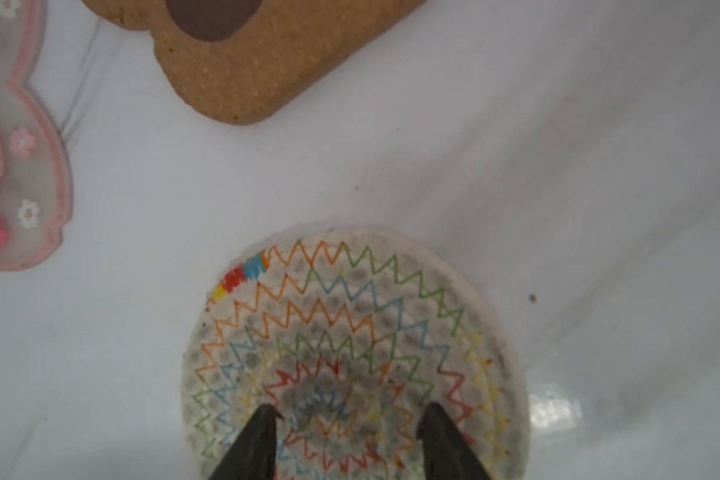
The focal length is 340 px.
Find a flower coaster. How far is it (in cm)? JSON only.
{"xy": [345, 331], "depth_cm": 9.6}
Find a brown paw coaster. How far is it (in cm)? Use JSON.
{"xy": [257, 12], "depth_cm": 9.4}
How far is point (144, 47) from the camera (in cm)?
10.7
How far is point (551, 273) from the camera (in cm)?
9.1
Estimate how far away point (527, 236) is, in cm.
9.1
